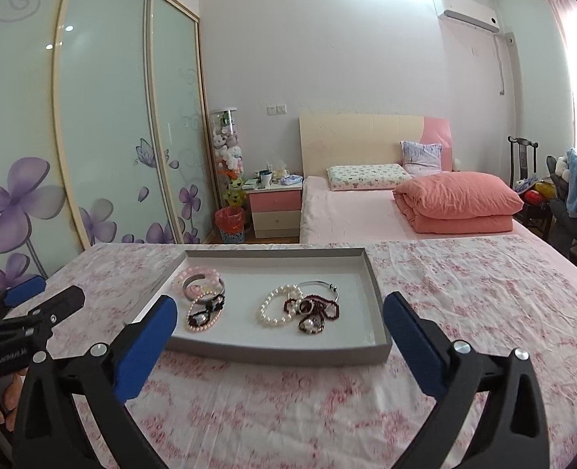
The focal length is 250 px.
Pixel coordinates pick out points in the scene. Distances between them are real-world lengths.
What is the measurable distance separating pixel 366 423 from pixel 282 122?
228.0cm

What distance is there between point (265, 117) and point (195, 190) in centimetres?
91.3

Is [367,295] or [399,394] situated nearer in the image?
[399,394]

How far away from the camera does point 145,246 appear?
547 millimetres

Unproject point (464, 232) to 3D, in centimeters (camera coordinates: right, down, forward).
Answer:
(89.5, -0.2, 103.3)

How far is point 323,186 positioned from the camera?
190.2 centimetres

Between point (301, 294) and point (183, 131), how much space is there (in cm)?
186.4

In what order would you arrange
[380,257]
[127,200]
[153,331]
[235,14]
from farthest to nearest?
[235,14] → [127,200] → [380,257] → [153,331]

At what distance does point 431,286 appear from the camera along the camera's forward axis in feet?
1.083

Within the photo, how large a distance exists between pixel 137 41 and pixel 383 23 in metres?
2.109

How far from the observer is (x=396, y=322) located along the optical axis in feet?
0.316

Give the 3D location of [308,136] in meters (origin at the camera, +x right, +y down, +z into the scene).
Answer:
(0.182, -0.863, 2.071)

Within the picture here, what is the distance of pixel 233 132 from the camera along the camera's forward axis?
2012 mm

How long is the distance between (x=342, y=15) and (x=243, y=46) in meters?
0.991

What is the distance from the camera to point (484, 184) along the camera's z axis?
3.277 ft

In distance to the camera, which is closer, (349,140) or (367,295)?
(367,295)

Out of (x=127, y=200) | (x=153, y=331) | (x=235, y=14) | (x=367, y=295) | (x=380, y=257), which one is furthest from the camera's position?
(x=235, y=14)

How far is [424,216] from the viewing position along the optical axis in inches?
43.09

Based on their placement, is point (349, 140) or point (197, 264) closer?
point (197, 264)

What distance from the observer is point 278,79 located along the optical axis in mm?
1941

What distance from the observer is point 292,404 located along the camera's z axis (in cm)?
19.9

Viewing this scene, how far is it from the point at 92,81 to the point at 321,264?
135.0cm

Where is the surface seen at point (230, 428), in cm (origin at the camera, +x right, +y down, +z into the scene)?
(-5.1, 18.1, 17.4)
